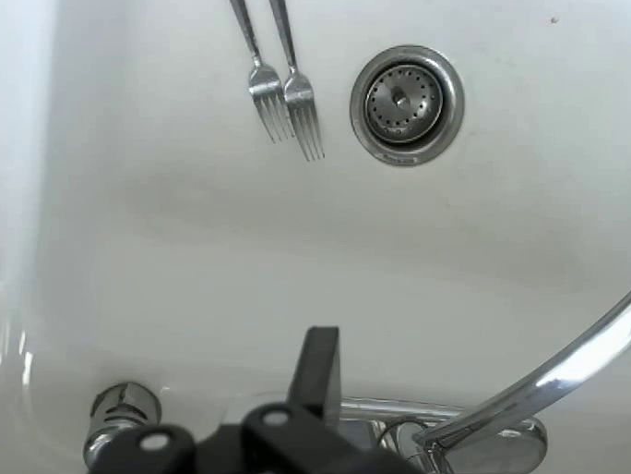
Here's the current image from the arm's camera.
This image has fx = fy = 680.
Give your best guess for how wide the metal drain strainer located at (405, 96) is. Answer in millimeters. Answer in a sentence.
A gripper closing on the metal drain strainer located at (405, 96) needs an opening of about 76 millimeters.

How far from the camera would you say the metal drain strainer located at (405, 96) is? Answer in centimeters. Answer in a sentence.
Seen from the camera, the metal drain strainer located at (405, 96) lies at a depth of 65.5 centimeters.

